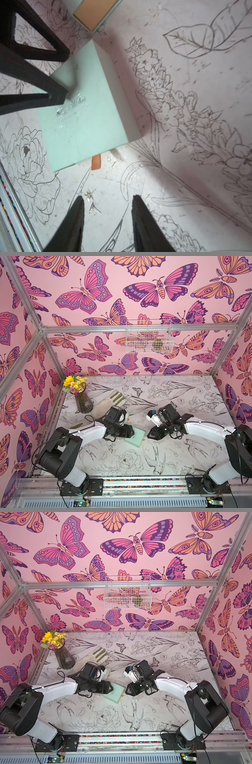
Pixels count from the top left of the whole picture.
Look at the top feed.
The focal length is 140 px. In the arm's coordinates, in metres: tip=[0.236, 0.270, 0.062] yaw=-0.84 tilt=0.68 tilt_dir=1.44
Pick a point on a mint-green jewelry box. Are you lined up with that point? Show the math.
Mint-green jewelry box: pixel (84, 122)
Spot straight below the gripper: (133, 178)
Gap right in the image ≈ -0.035 m
Gap up in the image ≈ 0.053 m
Image right, in the arm's axes = (cos(yaw), sin(yaw)) = (cos(-0.84), sin(-0.84)) = (0.667, -0.745)
Image up, in the arm's axes = (-sin(yaw), cos(yaw)) = (0.745, 0.667)
Move = gap right * image right + gap up * image up = -0.035 * (0.667, -0.745) + 0.053 * (0.745, 0.667) = (0.016, 0.061) m
Goal = tip + move = (0.236, 0.270) + (0.016, 0.061) = (0.252, 0.331) m
Length of the move = sqrt(0.016^2 + 0.061^2) = 0.063 m
Lined up (within 0.02 m)? 0.063 >= 0.02, so no
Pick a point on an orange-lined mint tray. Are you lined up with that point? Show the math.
Orange-lined mint tray: pixel (95, 13)
Spot straight below the gripper: (133, 178)
Gap right in the image ≈ -0.034 m
Gap up in the image ≈ 0.158 m
Image right, in the arm's axes = (cos(yaw), sin(yaw)) = (cos(-0.84), sin(-0.84)) = (0.667, -0.745)
Image up, in the arm's axes = (-sin(yaw), cos(yaw)) = (0.745, 0.667)
Move = gap right * image right + gap up * image up = -0.034 * (0.667, -0.745) + 0.158 * (0.745, 0.667) = (0.095, 0.131) m
Goal = tip + move = (0.236, 0.270) + (0.095, 0.131) = (0.331, 0.401) m
Length of the move = sqrt(0.095^2 + 0.131^2) = 0.162 m
Lined up (within 0.02 m)? 0.162 >= 0.02, so no
